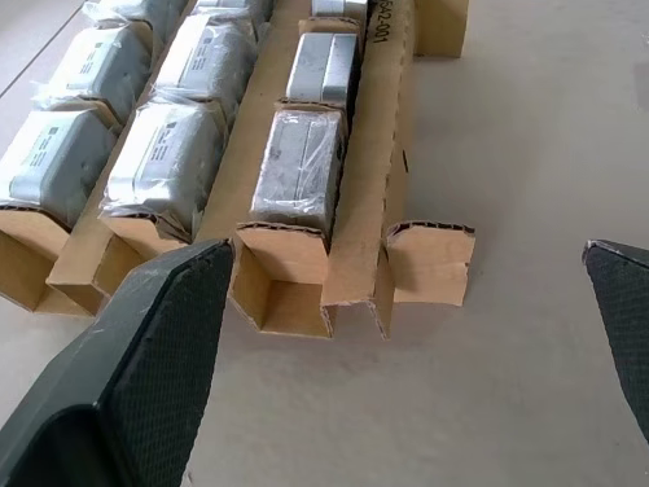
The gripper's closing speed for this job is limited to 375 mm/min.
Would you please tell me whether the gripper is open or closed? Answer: The gripper is open, with its two fingers spread wide apart.
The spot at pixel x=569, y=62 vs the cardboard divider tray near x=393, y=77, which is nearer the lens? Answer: The cardboard divider tray near x=393, y=77
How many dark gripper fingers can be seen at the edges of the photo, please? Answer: There are two dark gripper fingers in view.
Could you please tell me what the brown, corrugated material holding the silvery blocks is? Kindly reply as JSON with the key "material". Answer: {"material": "cardboard"}
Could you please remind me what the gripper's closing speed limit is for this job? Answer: 375 mm/min
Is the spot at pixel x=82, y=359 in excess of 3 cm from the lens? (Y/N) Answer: Y
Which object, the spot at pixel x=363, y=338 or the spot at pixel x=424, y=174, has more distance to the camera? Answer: The spot at pixel x=424, y=174
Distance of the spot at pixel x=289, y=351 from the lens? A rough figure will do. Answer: 17 cm
